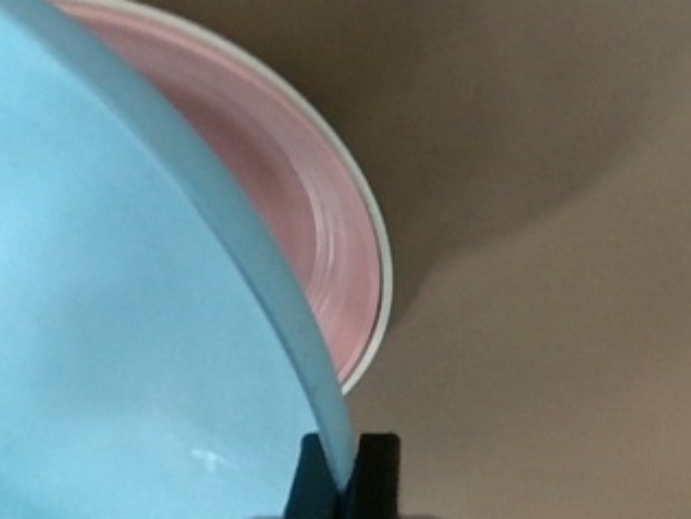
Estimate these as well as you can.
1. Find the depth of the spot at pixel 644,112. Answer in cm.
Approximately 25.3 cm
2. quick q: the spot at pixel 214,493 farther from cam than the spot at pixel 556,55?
No
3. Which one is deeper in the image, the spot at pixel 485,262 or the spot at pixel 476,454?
The spot at pixel 476,454
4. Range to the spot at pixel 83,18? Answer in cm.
Approximately 22.5 cm
